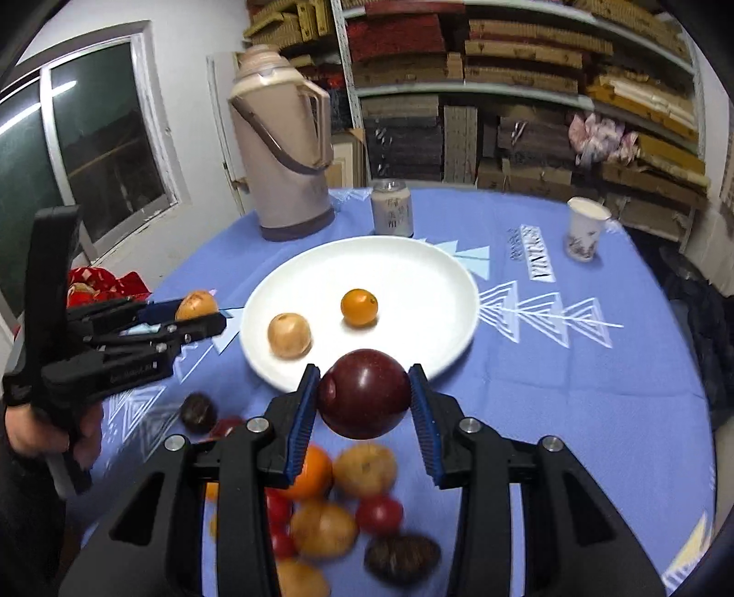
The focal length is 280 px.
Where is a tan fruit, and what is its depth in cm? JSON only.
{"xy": [289, 335], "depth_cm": 25.8}
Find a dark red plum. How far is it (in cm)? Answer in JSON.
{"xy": [365, 400], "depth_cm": 10.3}
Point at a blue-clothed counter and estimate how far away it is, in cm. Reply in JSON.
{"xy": [574, 368], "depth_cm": 21.7}
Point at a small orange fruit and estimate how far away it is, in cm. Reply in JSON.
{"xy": [359, 306], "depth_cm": 27.7}
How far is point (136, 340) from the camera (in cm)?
12.5
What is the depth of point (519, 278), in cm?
33.4
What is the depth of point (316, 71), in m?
1.302
